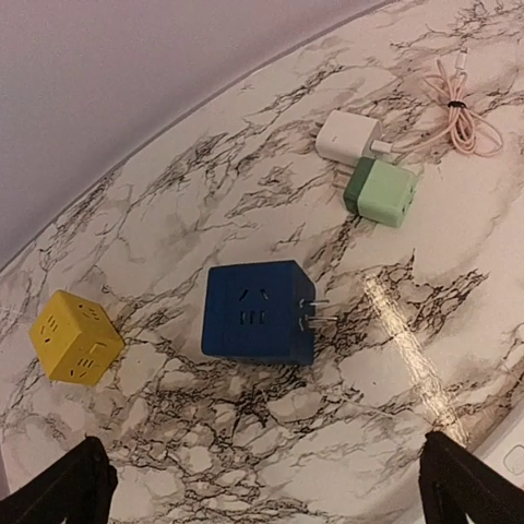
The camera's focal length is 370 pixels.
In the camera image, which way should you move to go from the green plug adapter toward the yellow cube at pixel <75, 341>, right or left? left
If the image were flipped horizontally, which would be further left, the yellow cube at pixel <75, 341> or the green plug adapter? the green plug adapter
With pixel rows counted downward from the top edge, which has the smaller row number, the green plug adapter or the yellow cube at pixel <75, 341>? the green plug adapter
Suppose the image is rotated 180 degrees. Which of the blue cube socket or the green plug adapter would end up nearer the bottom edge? the green plug adapter
